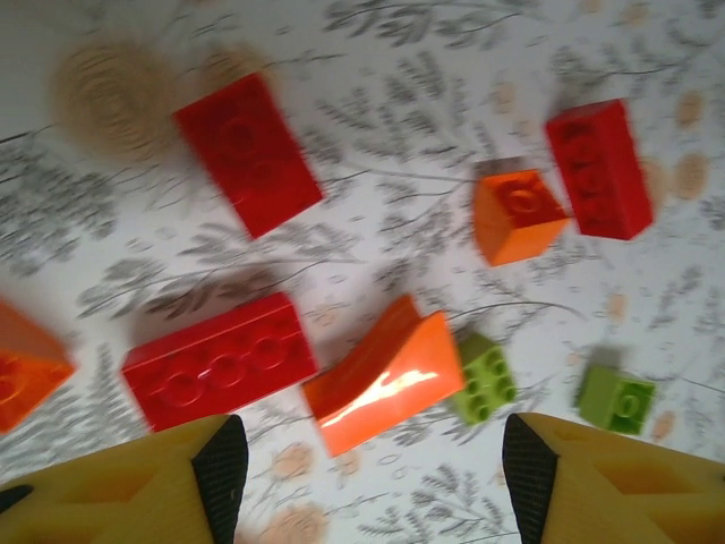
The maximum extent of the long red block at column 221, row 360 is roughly 6.1 cm.
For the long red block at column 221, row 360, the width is 3.5 cm.
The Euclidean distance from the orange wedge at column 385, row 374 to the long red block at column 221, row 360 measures 6.2 cm.
